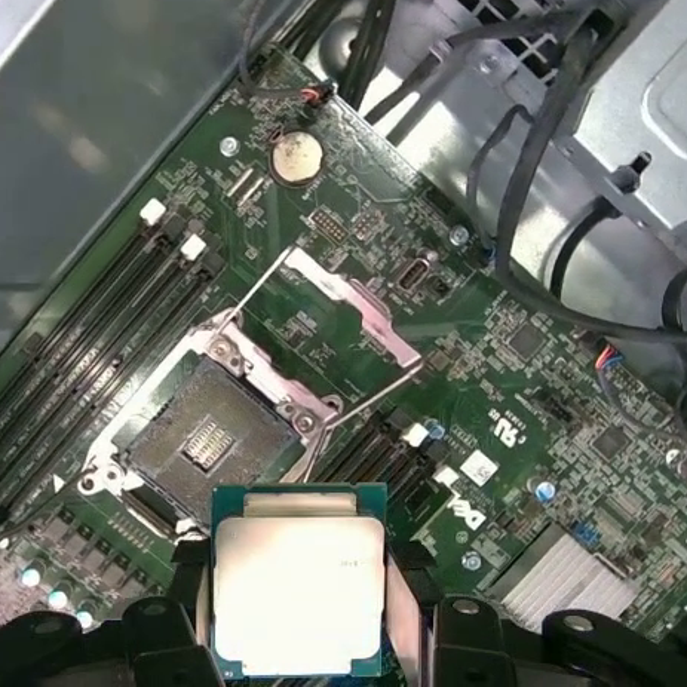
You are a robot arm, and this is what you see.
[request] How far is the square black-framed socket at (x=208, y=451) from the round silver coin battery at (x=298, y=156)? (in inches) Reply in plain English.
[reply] Measured point to point, the square black-framed socket and the round silver coin battery are 5.0 inches apart.
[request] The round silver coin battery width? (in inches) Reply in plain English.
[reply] A gripper closing on the round silver coin battery needs an opening of about 0.8 inches.
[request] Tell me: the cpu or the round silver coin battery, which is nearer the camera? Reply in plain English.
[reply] Between the cpu and the round silver coin battery, the one closer to the camera is the cpu.
